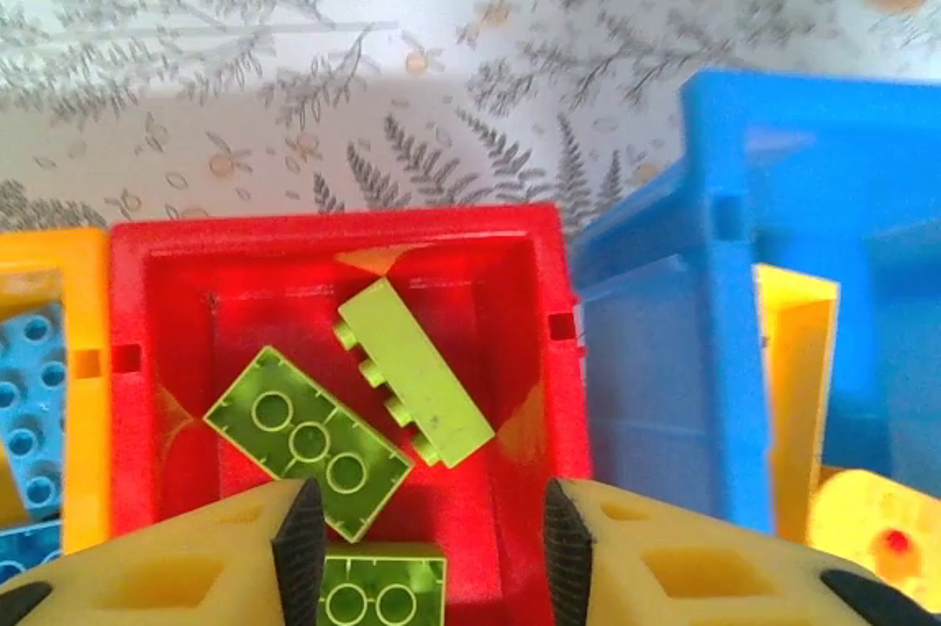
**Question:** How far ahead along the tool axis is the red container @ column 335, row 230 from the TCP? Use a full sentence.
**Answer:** The remaining forward travel before the fingers are even with the red container @ column 335, row 230 is 87 millimeters.

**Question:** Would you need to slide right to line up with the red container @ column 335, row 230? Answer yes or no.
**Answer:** No

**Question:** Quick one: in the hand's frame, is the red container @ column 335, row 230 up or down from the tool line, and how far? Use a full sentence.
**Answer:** To bring the jaws onto the red container @ column 335, row 230 vertically in the wrist view, the gripper should travel 9 millimeters up.

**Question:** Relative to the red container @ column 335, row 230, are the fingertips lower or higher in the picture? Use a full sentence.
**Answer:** The fingertips are lower in the picture.

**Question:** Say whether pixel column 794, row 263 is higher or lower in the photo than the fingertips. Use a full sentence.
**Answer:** In the photo, pixel column 794, row 263 appears higher than the fingertips.

